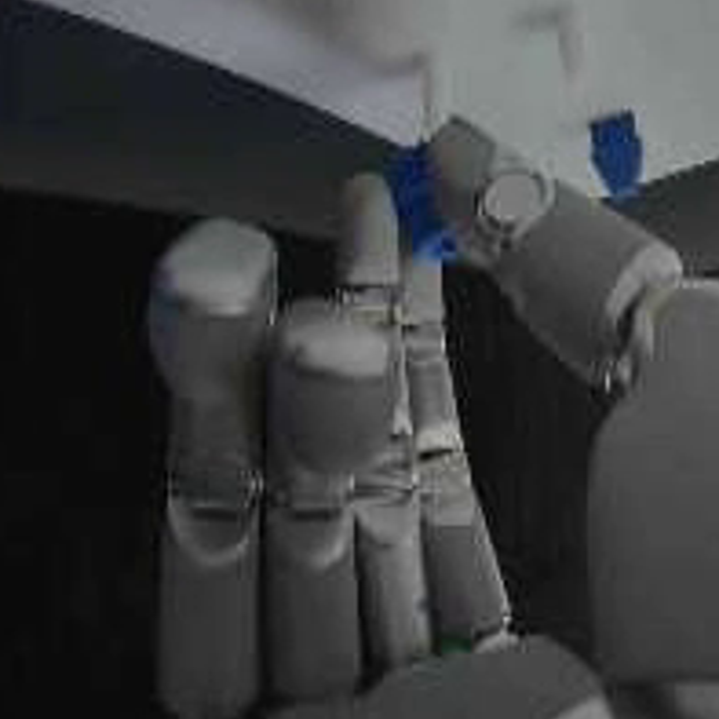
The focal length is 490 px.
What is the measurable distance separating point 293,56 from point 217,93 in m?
0.03

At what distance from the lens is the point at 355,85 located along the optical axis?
144mm

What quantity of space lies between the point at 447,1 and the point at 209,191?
0.461 feet

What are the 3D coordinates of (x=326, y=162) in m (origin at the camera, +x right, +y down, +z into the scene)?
(-0.016, -0.065, 0.204)

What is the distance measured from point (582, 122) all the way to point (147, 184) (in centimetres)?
17.9

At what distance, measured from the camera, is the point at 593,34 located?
0.12m

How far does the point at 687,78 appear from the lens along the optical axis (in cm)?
13.4

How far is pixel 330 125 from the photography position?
175 mm

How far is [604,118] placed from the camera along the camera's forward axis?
0.536ft

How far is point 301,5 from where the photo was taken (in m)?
0.11

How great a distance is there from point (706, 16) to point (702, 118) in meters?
0.07

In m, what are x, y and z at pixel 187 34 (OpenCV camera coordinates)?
(-0.047, -0.064, 0.115)

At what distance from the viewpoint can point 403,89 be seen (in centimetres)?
14.7

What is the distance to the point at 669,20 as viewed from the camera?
4.25 inches

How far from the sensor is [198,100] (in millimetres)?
150

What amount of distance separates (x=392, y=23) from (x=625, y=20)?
6.5 centimetres

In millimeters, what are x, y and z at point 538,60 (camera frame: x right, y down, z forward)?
(51, -74, 132)
